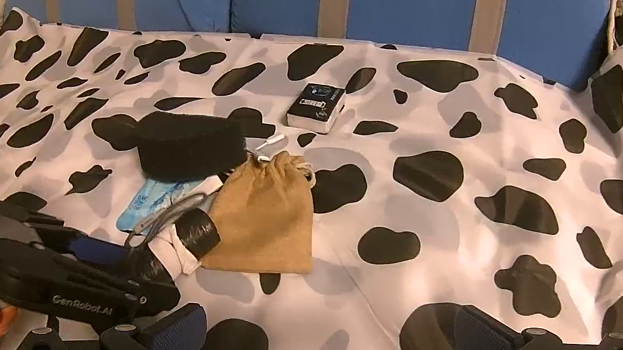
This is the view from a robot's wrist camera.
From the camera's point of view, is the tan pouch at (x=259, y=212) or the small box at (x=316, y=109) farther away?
The small box
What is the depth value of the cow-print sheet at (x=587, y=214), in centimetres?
33.6 cm
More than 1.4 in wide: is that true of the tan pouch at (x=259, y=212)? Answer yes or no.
Yes
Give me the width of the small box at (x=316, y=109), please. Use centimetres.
5.5 cm
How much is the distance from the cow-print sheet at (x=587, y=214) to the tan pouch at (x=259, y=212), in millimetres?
329 mm
